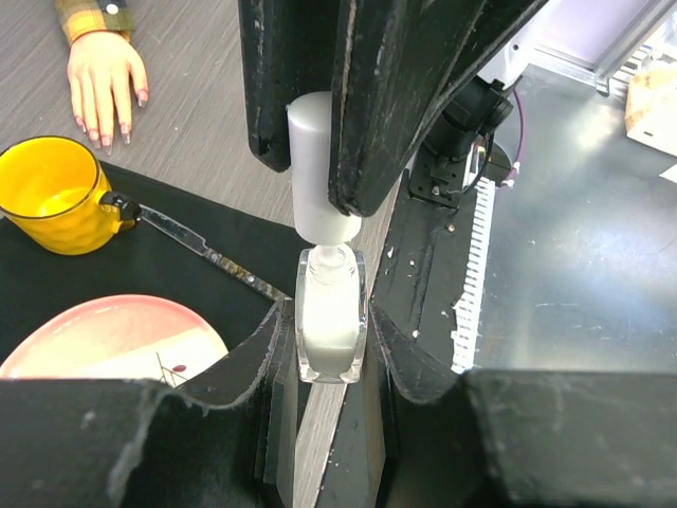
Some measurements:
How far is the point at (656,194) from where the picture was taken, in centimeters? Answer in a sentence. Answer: The range from the camera to the point at (656,194) is 62.0 centimeters.
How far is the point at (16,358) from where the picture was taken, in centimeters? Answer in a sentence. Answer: The range from the camera to the point at (16,358) is 35.8 centimeters.
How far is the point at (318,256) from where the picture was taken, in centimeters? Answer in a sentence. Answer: The range from the camera to the point at (318,256) is 11.1 centimeters.
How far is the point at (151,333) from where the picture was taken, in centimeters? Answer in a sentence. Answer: The range from the camera to the point at (151,333) is 39.2 centimeters.
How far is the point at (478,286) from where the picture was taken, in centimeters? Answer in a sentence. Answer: The range from the camera to the point at (478,286) is 49.5 centimeters.
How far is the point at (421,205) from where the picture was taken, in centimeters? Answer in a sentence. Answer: The range from the camera to the point at (421,205) is 53.0 centimeters.
